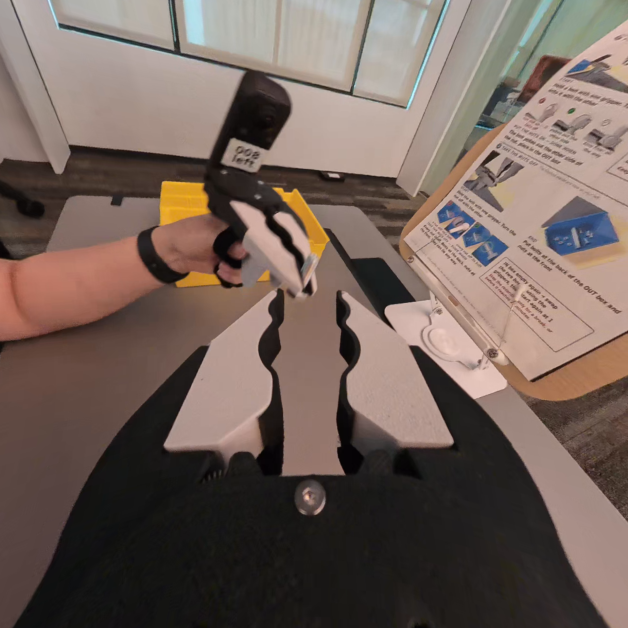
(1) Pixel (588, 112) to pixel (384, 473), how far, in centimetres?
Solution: About 47.0 cm
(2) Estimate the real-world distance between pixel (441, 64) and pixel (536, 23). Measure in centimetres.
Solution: About 113.4 cm
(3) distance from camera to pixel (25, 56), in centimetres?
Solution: About 166.7 cm
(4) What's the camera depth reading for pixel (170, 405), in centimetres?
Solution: About 7.2 cm
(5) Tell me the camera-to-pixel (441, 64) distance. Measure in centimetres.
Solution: About 263.7 cm
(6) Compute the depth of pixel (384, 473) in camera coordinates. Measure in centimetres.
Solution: About 5.6 cm
